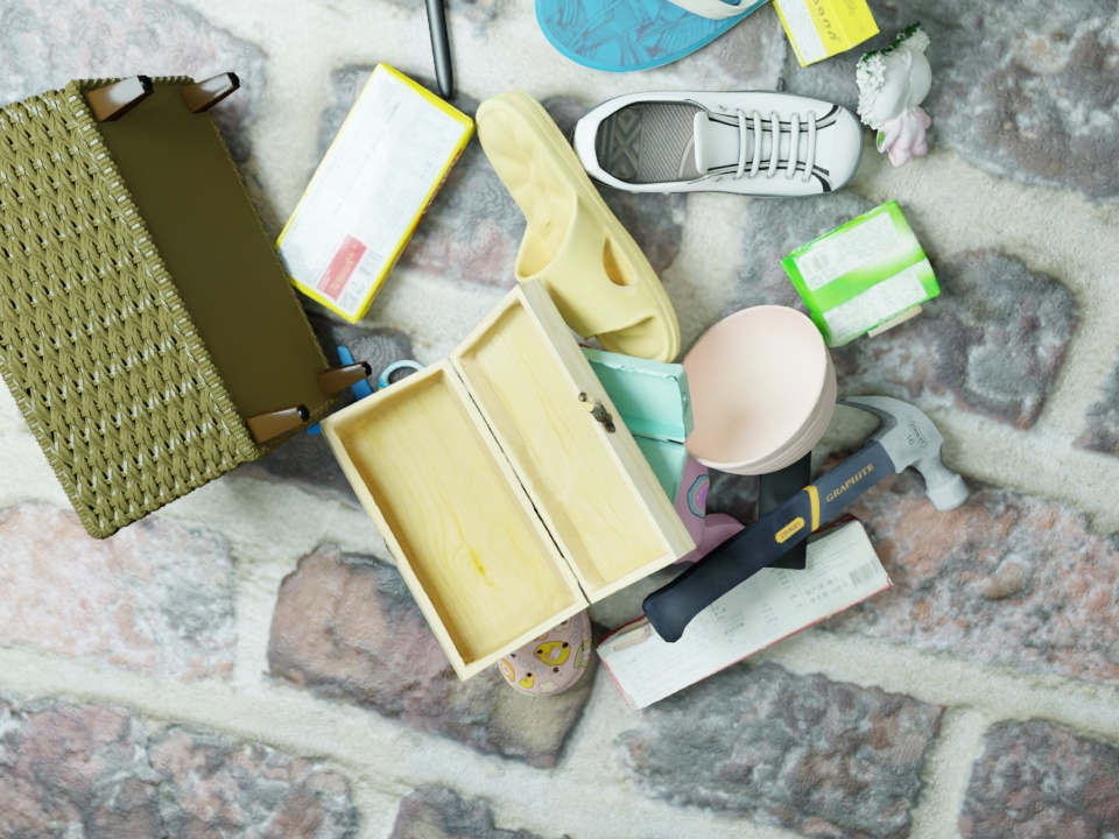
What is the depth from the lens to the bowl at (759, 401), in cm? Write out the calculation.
Opposite edges: (756, 306), (756, 476)
Physical size parallel to the image plane ≈ 14.6 cm
Apparent size = 476 - 306 = 170 px
Focal length ≈ 1070 px
Distance = focal length × physical size / apparent size = 1070 × 14.6 / 170 = 91.9 cm
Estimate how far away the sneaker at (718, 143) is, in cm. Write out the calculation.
Opposite edges: (573, 137), (862, 147)
Physical size parallel to the image plane ≈ 23.6 cm
Apparent size = √((862 - 573)² + (147 - 137)²) = 289 px
Distance = focal length × physical size / apparent size = 1070 × 23.6 / 289 = 87.4 cm
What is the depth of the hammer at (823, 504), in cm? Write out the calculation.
Opposite edges: (642, 606), (943, 462)
Physical size parallel to the image plane ≈ 29.2 cm
Apparent size = √((943 - 642)² + (606 - 462)²) = 334 px
Distance = focal length × physical size / apparent size = 1070 × 29.2 / 334 = 93.5 cm
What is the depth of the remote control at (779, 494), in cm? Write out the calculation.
Opposite edges: (806, 453), (801, 569)
Physical size parallel to the image plane ≈ 10.5 cm
Apparent size = √((806 - 801)² + (569 - 453)²) = 116 px
Distance = focal length × physical size / apparent size = 1070 × 10.5 / 116 = 96.9 cm
